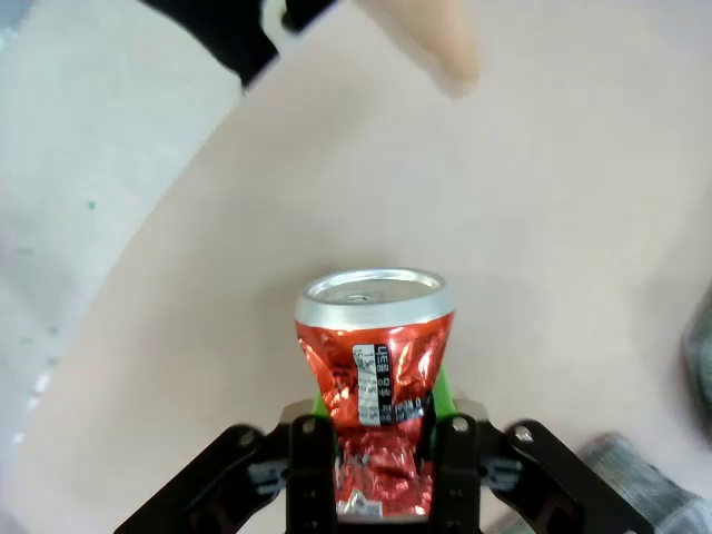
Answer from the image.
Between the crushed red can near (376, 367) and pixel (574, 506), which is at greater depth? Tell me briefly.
The crushed red can near (376, 367), by depth.
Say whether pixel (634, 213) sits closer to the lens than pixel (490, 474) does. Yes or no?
No
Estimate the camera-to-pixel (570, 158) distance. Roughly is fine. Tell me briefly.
I'd say 7 inches.
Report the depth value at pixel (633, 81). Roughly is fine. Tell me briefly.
It's roughly 7 inches from the lens.
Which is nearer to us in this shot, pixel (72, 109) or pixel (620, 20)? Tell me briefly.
pixel (620, 20)
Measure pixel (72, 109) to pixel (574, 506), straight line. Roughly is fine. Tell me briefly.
54 inches or so.
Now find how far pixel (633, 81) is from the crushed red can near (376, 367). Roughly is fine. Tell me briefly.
Around 8 inches, point to point.
